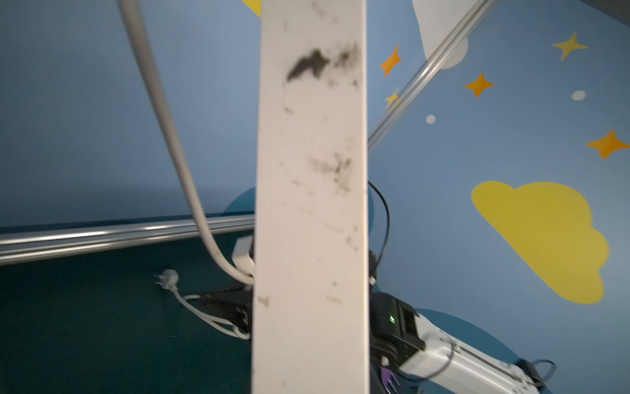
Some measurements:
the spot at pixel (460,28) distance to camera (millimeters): 591
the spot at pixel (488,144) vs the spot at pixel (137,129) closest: spot at pixel (137,129)
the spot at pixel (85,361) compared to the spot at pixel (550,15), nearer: spot at pixel (85,361)
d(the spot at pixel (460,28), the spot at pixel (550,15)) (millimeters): 176
